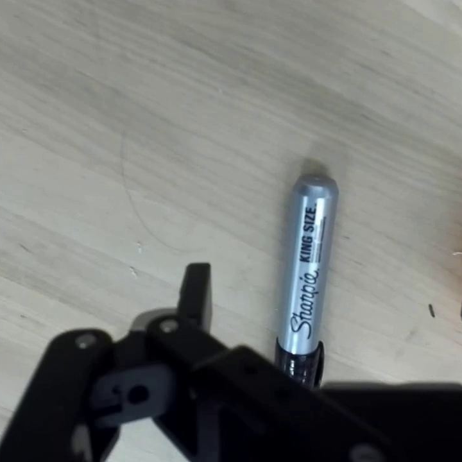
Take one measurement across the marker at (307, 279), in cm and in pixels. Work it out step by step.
True size ≈ 2.1 cm
Opposite edges: (283, 278), (325, 281)
Size in the image = √((325 - 283)² + (281 - 278)²) = 42 px
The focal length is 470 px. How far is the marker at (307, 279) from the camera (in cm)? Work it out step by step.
Depth = focal length × true size / size in the image = 470 × 2.1 / 42 = 23.5 cm
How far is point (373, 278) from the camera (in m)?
0.241
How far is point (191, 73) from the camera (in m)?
0.209
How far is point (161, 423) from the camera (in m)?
0.114
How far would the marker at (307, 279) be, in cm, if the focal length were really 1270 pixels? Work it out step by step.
Depth = focal length × true size / size in the image = 1270 × 2.1 / 42 = 63.5 cm
